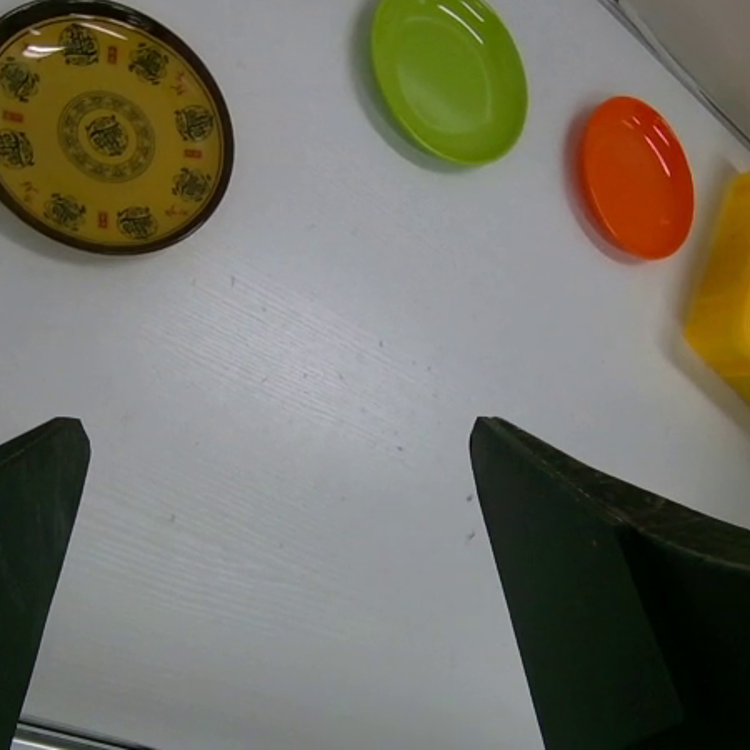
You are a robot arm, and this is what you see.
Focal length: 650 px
The gripper tips — how far from the brown-and-gold patterned plate at pixel (99, 129)?
A. 20 cm
B. 29 cm
C. 42 cm
Answer:
B
